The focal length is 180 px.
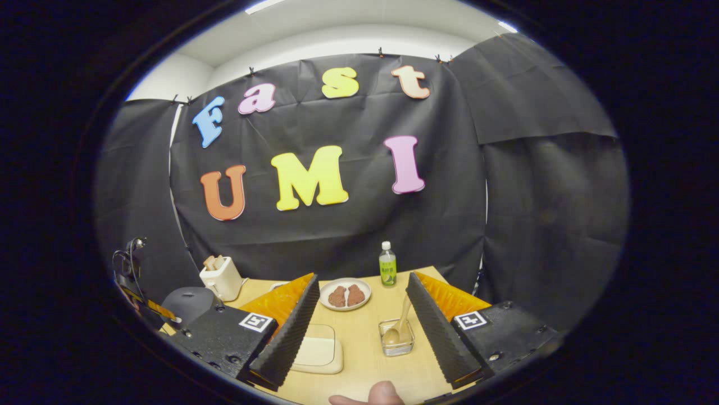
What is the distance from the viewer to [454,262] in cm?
89.5

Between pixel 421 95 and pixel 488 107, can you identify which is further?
pixel 421 95

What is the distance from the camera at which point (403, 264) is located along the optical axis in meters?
0.91

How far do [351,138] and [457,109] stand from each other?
64.0 centimetres

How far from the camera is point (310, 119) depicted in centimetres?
78.3

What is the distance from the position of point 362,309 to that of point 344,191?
1.930 feet

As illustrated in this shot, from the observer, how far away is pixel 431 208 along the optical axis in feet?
2.85

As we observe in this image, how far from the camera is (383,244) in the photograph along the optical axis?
0.63 m

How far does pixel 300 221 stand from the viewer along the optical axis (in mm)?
841

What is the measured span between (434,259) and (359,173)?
2.178 ft

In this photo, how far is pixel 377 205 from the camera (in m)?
0.85

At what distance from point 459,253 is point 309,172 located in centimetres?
94.4

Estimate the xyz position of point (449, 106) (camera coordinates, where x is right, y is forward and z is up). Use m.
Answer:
(0.505, 0.775, 0.642)

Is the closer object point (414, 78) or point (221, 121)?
point (221, 121)

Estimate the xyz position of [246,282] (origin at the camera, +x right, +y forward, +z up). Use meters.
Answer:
(-0.573, 0.696, -0.434)

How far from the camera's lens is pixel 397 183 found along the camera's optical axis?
2.770ft
